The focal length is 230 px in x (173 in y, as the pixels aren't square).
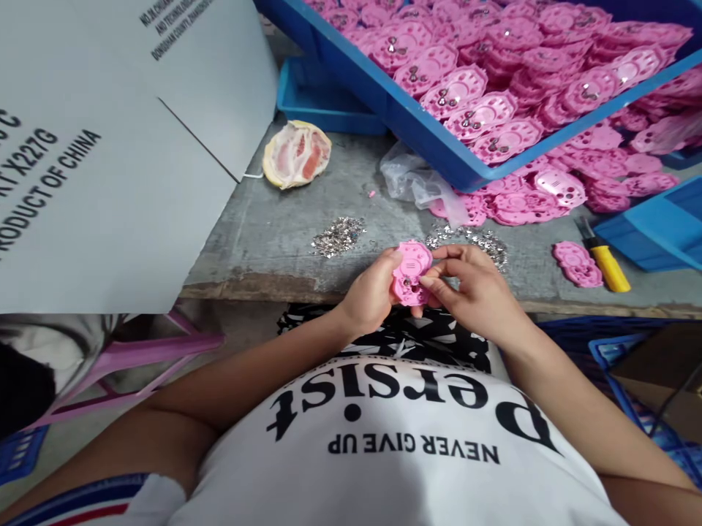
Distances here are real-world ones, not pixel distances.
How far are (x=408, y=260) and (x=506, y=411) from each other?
18.8 cm

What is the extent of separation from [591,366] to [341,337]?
2.548 feet

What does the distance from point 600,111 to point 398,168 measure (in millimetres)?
257

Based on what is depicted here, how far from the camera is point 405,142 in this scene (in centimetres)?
36.5

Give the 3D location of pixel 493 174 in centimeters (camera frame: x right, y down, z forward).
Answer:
(18.0, -14.7, 27.6)

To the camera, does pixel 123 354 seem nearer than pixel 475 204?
No

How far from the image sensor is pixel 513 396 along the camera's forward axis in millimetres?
179

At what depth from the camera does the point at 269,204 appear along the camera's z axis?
1.270ft

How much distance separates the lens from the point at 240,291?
1.108ft

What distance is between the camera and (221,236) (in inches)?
14.69

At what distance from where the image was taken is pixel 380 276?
214 millimetres

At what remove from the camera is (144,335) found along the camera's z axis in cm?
101.0

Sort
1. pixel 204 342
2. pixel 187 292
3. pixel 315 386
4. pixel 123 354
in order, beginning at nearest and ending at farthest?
pixel 315 386
pixel 187 292
pixel 123 354
pixel 204 342

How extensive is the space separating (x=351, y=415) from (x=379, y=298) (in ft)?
0.365

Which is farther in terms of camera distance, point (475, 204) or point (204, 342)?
point (204, 342)

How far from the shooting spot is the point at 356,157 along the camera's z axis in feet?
1.384

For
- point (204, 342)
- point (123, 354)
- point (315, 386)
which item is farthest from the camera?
point (204, 342)

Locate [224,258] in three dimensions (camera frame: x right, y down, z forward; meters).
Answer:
(-0.187, -0.009, 0.359)

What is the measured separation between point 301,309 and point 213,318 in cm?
78.3

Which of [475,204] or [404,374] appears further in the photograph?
[475,204]

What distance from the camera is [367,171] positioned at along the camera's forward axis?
407mm

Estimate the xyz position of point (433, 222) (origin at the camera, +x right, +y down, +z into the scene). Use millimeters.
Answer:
(136, -88, 367)

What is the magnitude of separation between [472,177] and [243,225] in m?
0.365
